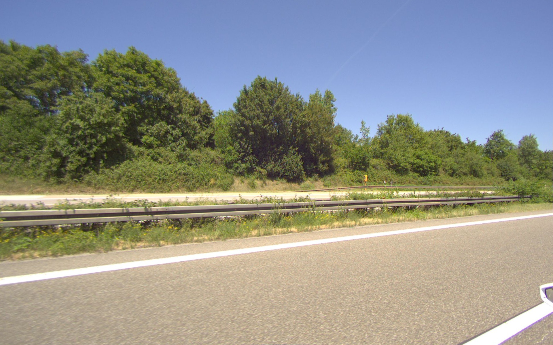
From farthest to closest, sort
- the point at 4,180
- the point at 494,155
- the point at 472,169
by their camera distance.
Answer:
the point at 494,155, the point at 472,169, the point at 4,180

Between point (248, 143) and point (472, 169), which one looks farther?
point (472, 169)

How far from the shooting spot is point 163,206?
7019 mm

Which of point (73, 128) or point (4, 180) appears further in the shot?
point (73, 128)

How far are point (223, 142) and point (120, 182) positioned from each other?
478 inches

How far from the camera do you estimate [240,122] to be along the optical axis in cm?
3328

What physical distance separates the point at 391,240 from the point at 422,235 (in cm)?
119

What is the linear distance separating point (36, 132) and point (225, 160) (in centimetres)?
1673

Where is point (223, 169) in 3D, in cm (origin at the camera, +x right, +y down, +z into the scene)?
(-620, -52, 3177)

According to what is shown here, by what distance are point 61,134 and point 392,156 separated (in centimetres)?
4359

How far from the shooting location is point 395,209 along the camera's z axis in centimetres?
1178

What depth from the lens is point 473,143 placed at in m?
70.5

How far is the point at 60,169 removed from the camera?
23.8 m

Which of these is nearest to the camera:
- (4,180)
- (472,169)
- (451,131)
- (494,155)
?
(4,180)

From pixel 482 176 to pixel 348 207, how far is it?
64851 mm

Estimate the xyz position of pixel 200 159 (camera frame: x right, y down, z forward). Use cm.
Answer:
(-870, -164, 3157)

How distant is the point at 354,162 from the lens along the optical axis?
43.3 metres

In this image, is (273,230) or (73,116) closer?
(273,230)

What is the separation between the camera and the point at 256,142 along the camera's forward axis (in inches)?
1333

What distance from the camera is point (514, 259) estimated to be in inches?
206

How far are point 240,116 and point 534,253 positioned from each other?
2960 cm

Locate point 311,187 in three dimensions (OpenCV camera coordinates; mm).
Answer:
(3707, 1361, 32183)

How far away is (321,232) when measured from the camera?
7259mm
